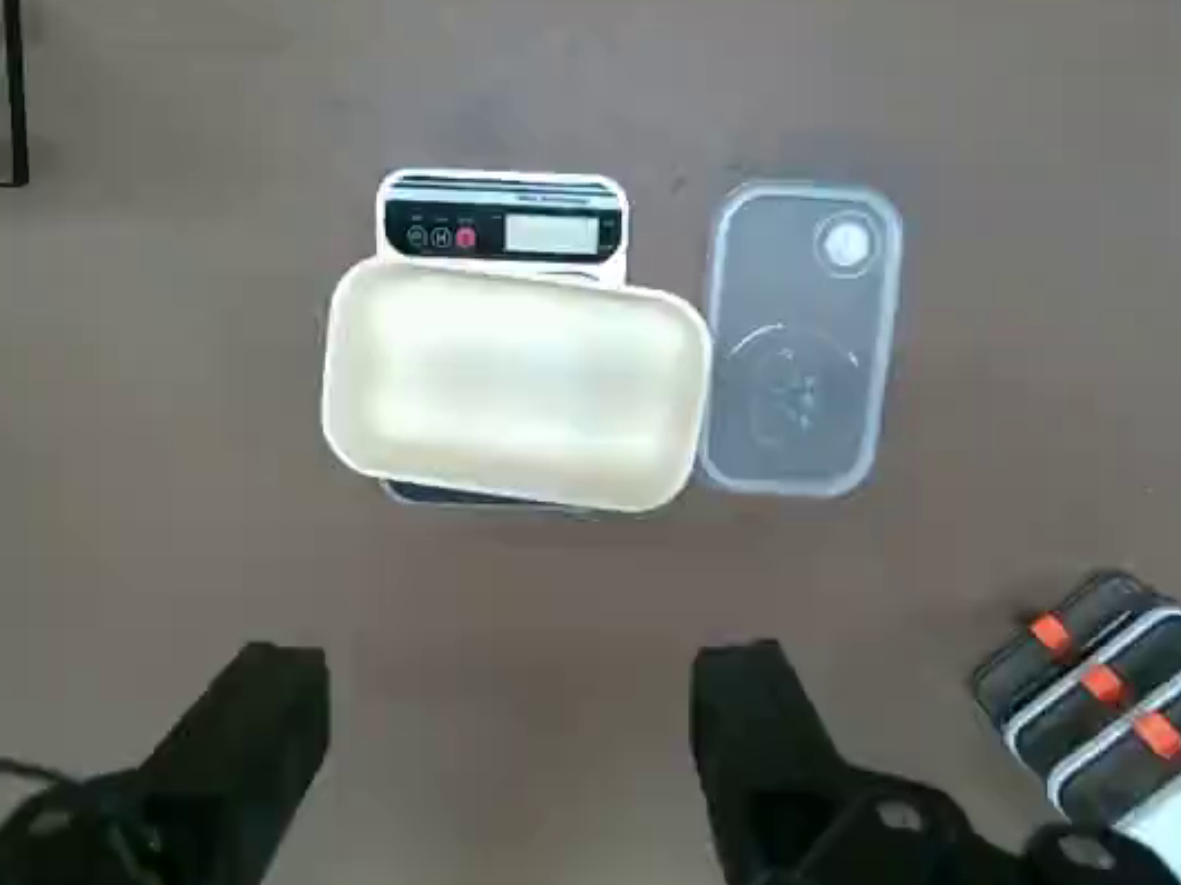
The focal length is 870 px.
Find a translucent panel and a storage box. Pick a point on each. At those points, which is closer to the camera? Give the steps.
Translucent panel: pixel (798, 368), depth ≈ 53.5 cm
Storage box: pixel (1144, 725), depth ≈ 45.2 cm
Depths: 45.2 < 53.5
Closer to the camera: storage box
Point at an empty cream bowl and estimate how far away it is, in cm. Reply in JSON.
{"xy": [515, 391], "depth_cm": 51.1}
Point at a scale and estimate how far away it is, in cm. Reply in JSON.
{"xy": [502, 224], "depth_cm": 50.7}
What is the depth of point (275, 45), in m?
0.507
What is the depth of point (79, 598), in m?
0.579
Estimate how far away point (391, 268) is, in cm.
45.1
